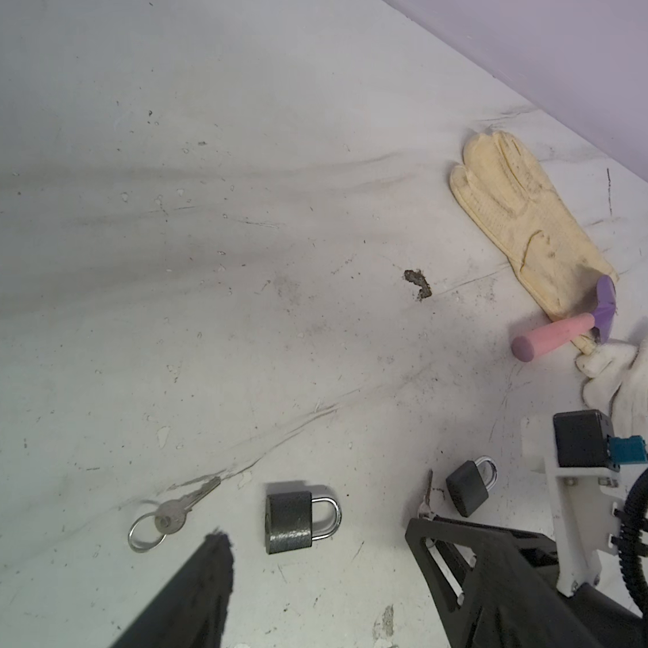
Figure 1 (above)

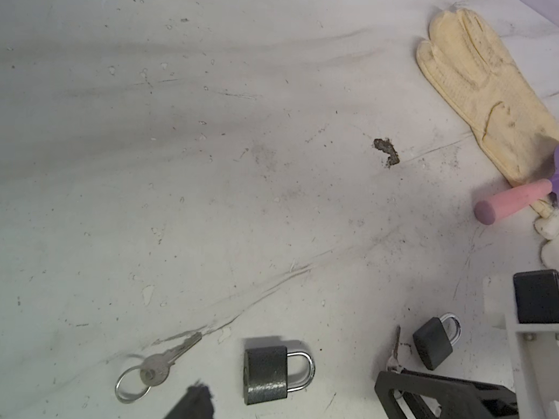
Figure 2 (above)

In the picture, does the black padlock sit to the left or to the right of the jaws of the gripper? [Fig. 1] right
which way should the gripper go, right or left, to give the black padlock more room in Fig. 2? left
